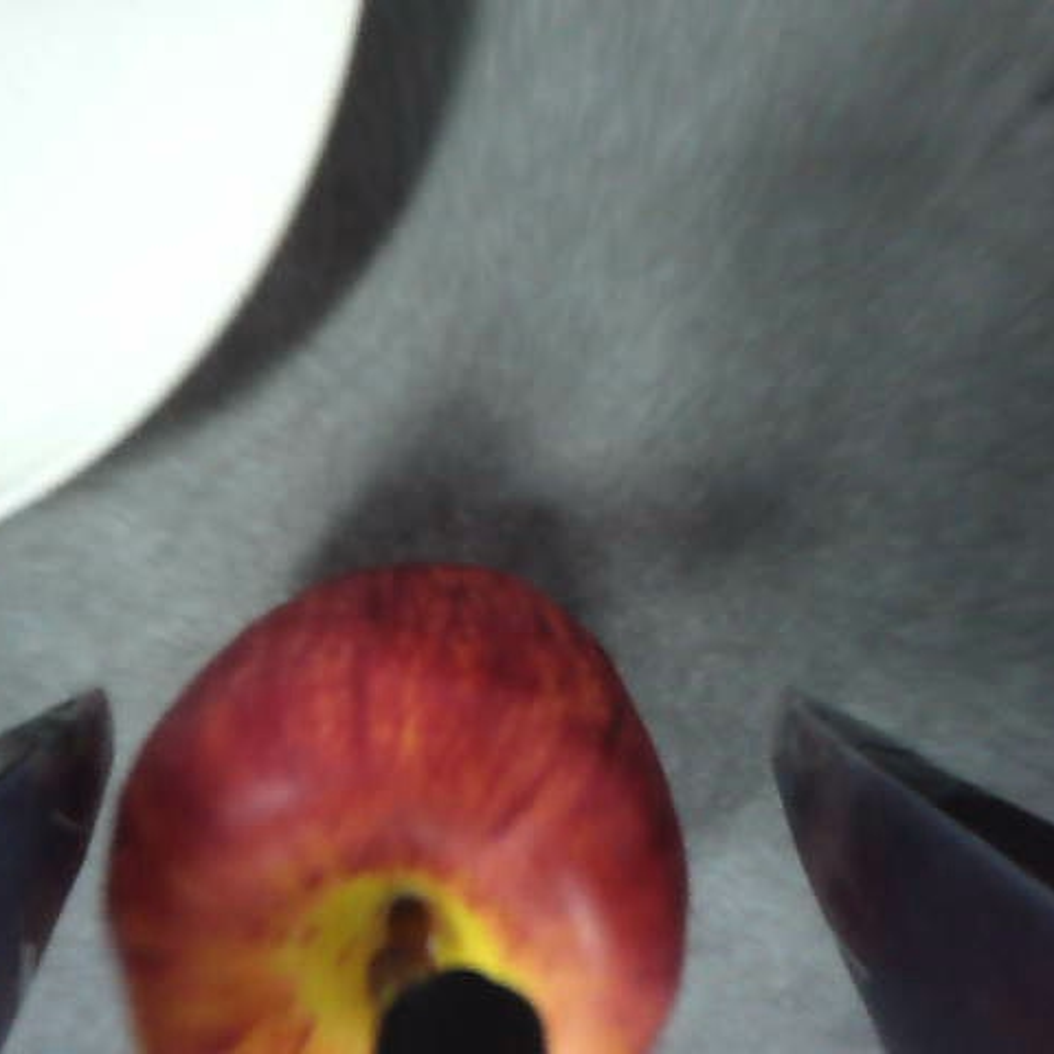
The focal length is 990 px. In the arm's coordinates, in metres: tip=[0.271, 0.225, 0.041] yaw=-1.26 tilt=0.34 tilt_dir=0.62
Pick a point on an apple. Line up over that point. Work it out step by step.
Apple: pixel (407, 785)
Where the gripper would land: (444, 714)
Error right in the picture: about -0.001 m
Error up in the picture: about 0.001 m
Picture right, in the arm's axes = (cos(yaw), sin(yaw)) = (cos(-1.26), sin(-1.26)) = (0.306, -0.952)
Picture up, in the arm's axes = (-sin(yaw), cos(yaw)) = (0.952, 0.306)
Move = error right * picture right + error up * picture up = -0.001 * (0.306, -0.952) + 0.001 * (0.952, 0.306) = (0.001, 0.001) m
Target = tip + move = (0.271, 0.225) + (0.001, 0.001) = (0.272, 0.226) m
Length of the move = sqrt(0.001^2 + 0.001^2) = 0.001 m
Lined up to begin with (within 0.02 m)? 0.001 < 0.02, so yes
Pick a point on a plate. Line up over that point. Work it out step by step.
Plate: pixel (5, 209)
Where the gripper would land: (444, 714)
Error right in the picture: about -0.077 m
Error up in the picture: about 0.075 m
Picture right, in the arm's axes = (cos(yaw), sin(yaw)) = (cos(-1.26), sin(-1.26)) = (0.306, -0.952)
Picture up, in the arm's axes = (-sin(yaw), cos(yaw)) = (0.952, 0.306)
Move = error right * picture right + error up * picture up = -0.077 * (0.306, -0.952) + 0.075 * (0.952, 0.306) = (0.048, 0.096) m
Target = tip + move = (0.271, 0.225) + (0.048, 0.096) = (0.319, 0.321) m
Length of the move = sqrt(0.048^2 + 0.096^2) = 0.107 m
Lined up to begin with (within 0.02 m)? 0.107 >= 0.02, so no
